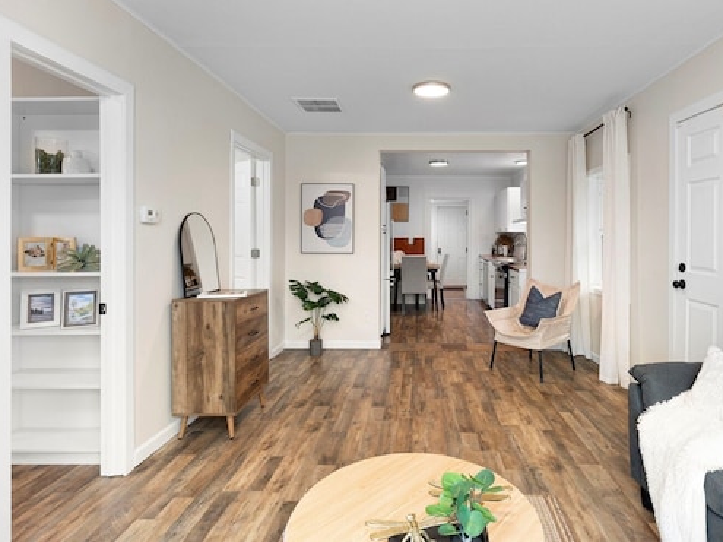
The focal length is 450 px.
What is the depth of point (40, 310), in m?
2.639
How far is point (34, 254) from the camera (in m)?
2.633
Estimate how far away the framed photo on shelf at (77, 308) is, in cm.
265.2
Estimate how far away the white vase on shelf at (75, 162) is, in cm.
268.8
